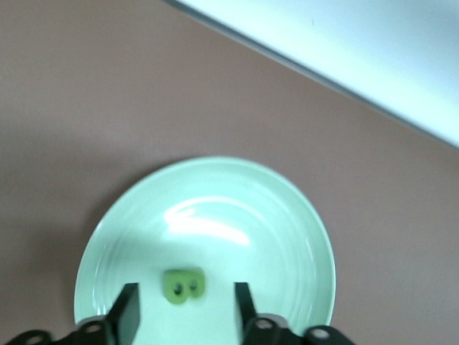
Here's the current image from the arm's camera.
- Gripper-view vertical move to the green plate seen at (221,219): up
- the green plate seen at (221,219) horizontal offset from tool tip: right: 0.023 m
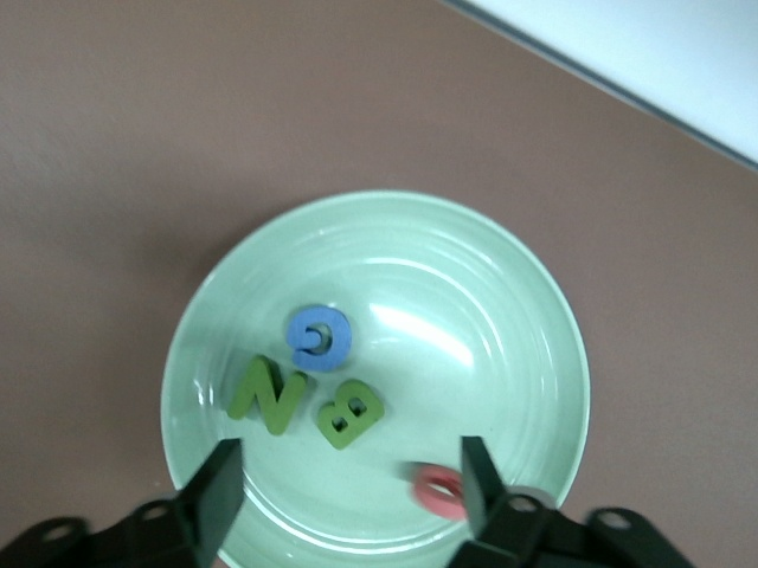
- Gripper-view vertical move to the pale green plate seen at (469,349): up
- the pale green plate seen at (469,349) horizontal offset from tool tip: right: 0.055 m
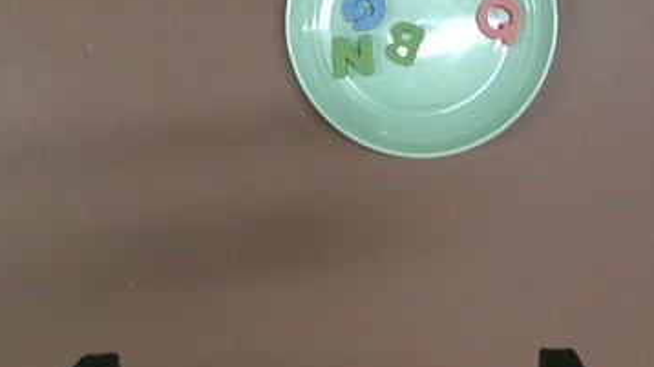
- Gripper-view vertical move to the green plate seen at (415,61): up
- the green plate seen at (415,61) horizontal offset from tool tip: right: 0.043 m
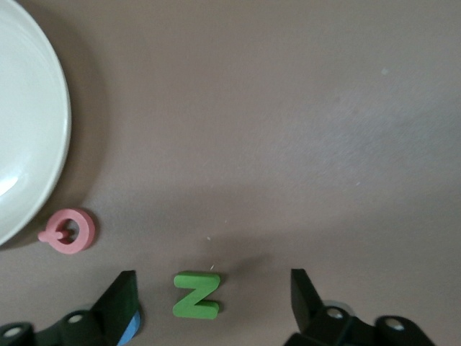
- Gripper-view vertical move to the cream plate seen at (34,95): up
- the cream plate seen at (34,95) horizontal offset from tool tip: left: 0.136 m
